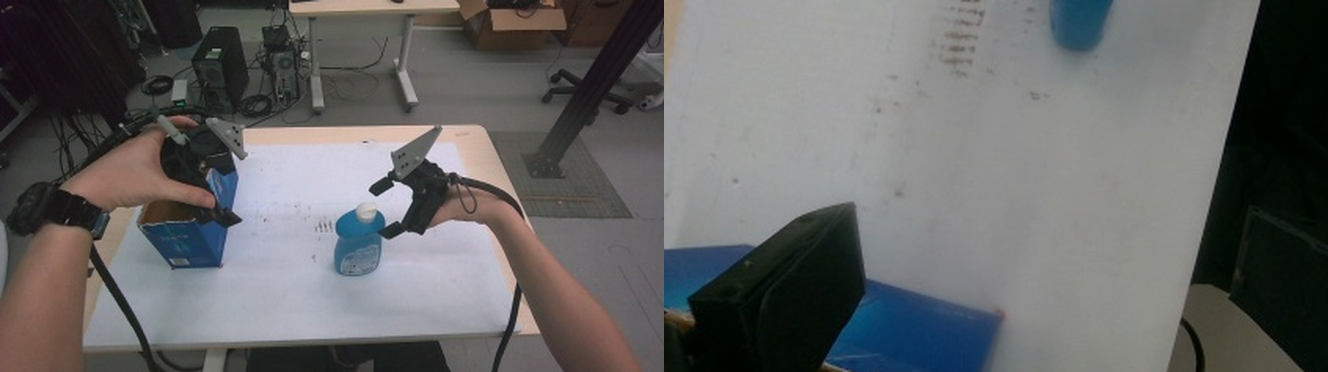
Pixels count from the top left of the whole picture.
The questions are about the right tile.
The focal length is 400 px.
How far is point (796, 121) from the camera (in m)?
0.356
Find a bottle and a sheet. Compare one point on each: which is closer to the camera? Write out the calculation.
Bottle: pixel (1086, 13), depth ~ 27.3 cm
Sheet: pixel (1077, 212), depth ~ 33.4 cm
Comparison: 27.3 < 33.4
Answer: bottle
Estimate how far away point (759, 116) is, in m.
0.359
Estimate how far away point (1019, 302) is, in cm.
33.6
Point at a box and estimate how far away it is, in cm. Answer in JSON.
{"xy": [914, 339], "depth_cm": 24.1}
